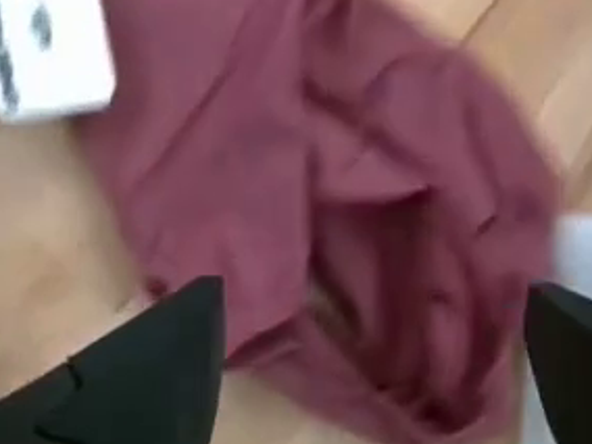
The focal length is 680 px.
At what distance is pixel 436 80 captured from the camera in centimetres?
26.5

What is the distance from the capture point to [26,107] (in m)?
0.185

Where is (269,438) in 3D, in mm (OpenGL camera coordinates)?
(-10, -81, -257)

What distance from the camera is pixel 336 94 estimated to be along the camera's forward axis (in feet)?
0.799

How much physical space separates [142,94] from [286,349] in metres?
0.088

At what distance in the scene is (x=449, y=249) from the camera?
251mm

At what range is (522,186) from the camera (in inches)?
10.58

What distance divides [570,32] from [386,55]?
126 mm

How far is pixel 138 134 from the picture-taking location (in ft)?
0.652

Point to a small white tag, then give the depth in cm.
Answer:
(40, 23), 18.5 cm

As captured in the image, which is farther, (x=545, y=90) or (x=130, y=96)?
(x=545, y=90)

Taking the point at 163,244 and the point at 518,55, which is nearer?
the point at 163,244

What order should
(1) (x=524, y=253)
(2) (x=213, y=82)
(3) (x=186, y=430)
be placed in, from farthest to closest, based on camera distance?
1. (1) (x=524, y=253)
2. (2) (x=213, y=82)
3. (3) (x=186, y=430)

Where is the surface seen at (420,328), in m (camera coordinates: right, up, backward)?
(0.045, -0.039, -0.248)

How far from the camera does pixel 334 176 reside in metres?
0.227

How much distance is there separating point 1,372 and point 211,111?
0.103 meters

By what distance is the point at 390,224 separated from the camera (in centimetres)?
24.7
